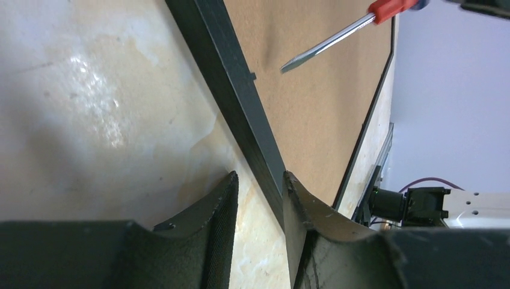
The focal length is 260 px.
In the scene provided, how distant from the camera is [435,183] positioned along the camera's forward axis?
79.3cm

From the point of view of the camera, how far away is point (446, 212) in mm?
453

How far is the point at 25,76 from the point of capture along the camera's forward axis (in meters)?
0.070

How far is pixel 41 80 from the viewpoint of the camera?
0.073 metres

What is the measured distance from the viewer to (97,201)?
9.1 centimetres

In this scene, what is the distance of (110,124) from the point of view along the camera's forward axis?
91mm

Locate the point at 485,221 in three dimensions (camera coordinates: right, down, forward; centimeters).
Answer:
(36.2, 12.4, 41.1)

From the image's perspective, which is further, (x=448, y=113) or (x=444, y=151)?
(x=444, y=151)

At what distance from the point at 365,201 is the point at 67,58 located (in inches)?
20.97

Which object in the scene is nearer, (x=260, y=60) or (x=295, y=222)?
(x=295, y=222)

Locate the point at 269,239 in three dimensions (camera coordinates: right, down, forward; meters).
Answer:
(0.008, 0.076, 0.207)

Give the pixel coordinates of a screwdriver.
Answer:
(327,43)

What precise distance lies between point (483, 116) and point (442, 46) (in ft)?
0.688

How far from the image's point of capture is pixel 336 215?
0.281 feet

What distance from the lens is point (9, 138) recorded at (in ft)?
0.227

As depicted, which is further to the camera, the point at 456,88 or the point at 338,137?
the point at 456,88

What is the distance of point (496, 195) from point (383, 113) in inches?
9.77

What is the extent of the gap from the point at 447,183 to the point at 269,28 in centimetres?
85.7
